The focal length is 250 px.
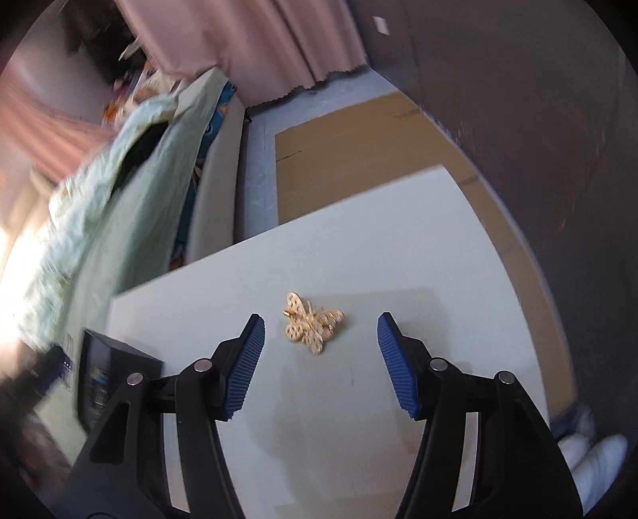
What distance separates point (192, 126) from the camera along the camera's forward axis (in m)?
0.653

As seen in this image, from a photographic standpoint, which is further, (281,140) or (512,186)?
(281,140)

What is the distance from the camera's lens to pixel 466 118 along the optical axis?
1.843ft

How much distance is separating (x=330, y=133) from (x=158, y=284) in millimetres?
964

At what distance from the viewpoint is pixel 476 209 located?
1.941ft

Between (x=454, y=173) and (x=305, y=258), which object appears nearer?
(x=305, y=258)

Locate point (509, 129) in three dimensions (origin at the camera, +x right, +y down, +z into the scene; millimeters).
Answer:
(449, -300, 392)

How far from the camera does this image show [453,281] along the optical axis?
12.9cm

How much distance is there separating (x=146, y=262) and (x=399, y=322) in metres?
0.445

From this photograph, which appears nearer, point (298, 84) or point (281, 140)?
point (281, 140)

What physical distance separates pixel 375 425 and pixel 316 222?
0.146 m

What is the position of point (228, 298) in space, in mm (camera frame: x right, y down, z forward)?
(-74, 34, 188)

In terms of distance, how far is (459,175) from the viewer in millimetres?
659

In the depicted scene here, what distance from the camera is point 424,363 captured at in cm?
7.2

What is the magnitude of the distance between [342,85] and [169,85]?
1.100 meters

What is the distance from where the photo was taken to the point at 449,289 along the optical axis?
0.129 m

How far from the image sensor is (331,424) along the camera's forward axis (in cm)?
11.9
